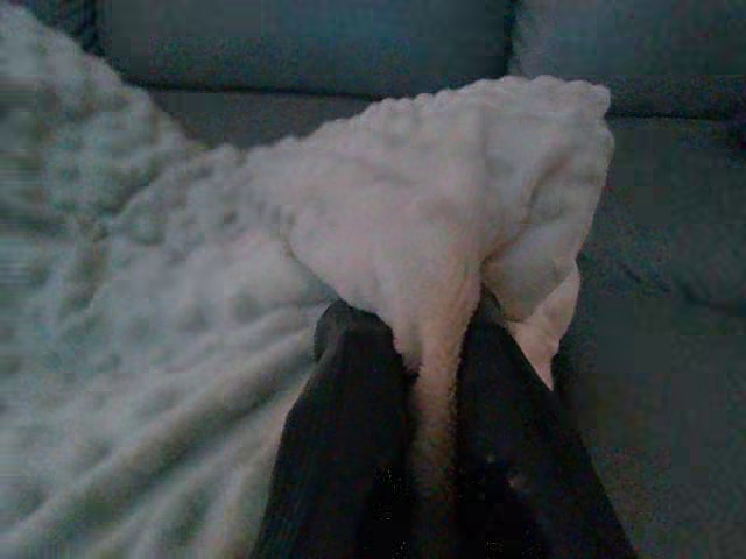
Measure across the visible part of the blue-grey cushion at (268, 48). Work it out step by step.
Physical size: about 49.5 cm
Endpoints: (105, 48), (504, 48)
Size in the image = 504 - 105 = 399 px
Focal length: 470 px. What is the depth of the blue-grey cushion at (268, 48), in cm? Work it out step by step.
Distance = focal length * physical size / size in the image = 470 * 49.5 / 399 = 58.3 cm
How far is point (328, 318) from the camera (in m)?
0.08
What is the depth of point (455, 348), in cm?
7.0
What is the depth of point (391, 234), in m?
0.08
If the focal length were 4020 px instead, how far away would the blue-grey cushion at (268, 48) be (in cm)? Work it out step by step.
Distance = focal length * physical size / size in the image = 4020 * 49.5 / 399 = 498.7 cm
